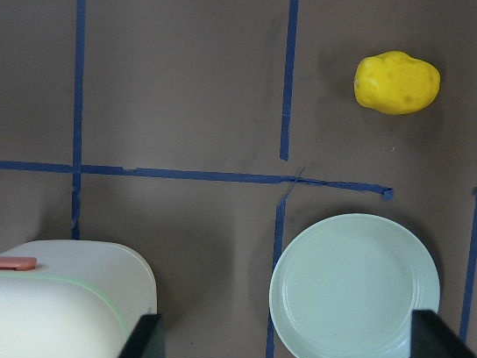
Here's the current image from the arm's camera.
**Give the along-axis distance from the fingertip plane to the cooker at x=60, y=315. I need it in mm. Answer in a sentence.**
Along the tool axis, the cooker at x=60, y=315 sits beyond the tool tip by 145 millimetres.

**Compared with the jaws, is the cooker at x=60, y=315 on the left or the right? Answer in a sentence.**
To grasp the cooker at x=60, y=315, the jaws have to slide left.

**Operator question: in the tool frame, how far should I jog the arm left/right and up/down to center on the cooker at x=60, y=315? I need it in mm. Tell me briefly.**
It's 160 millimetres to the left and 63 millimetres down.

